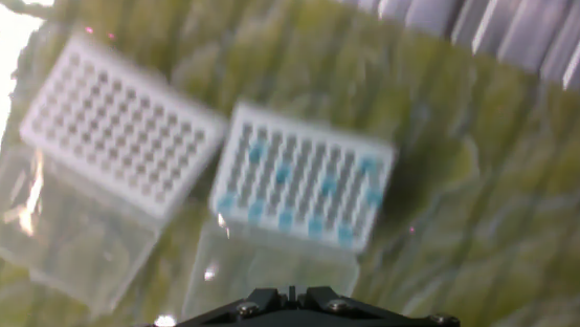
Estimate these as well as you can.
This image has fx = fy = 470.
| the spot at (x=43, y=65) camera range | 36.9 cm |
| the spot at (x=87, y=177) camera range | 33.2 cm |
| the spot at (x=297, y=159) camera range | 32.3 cm |
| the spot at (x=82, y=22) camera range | 36.4 cm |
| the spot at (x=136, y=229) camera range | 39.0 cm |
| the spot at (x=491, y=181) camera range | 38.3 cm |
